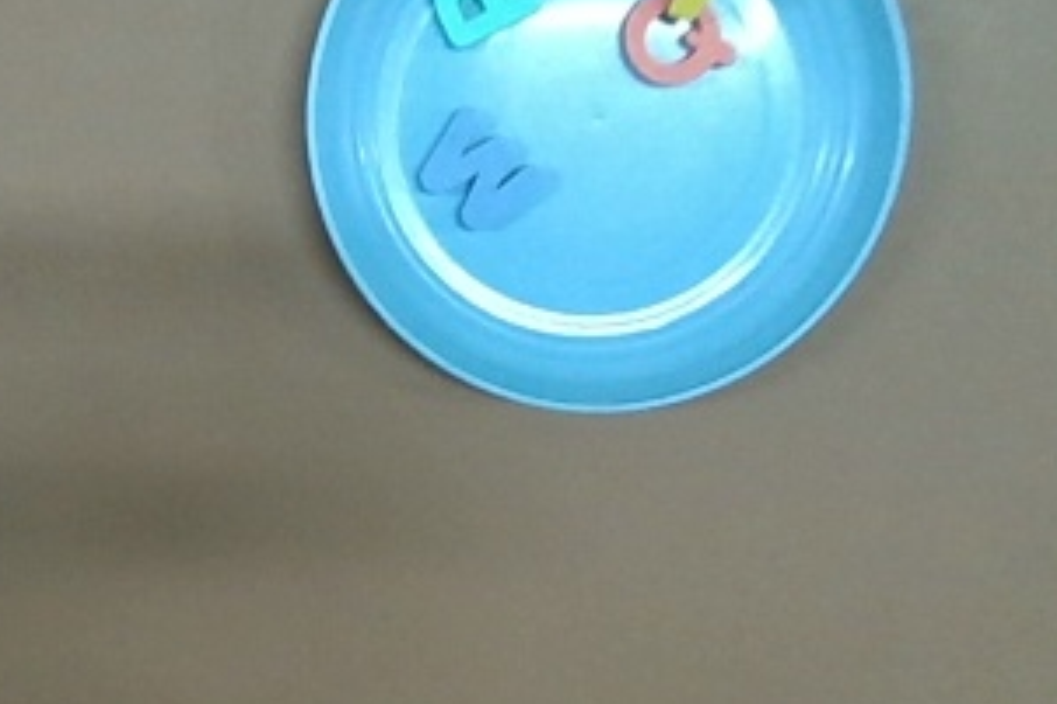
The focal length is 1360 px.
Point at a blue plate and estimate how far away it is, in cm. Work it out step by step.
Location: (600, 239)
Endpoints: (309, 108), (908, 108)
Span in the image = 908 - 309 = 599 px
Physical span ~ 19.5 cm
Depth = focal length * physical span / span in the image = 1360 * 19.5 / 599 = 44.3 cm
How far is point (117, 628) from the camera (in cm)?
51.9
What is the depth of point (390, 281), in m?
0.466
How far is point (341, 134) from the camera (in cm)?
45.9
